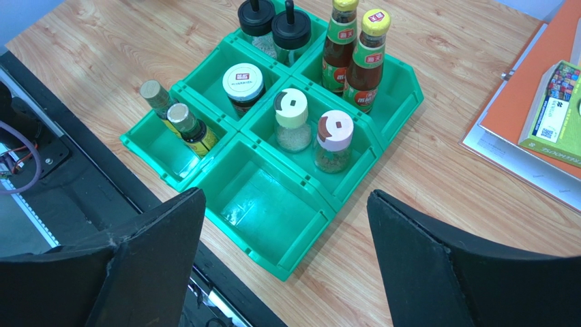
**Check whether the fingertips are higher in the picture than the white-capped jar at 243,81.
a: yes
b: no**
b

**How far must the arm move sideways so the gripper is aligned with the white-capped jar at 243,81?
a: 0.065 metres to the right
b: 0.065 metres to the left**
b

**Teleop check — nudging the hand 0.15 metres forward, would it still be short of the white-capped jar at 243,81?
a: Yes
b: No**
a

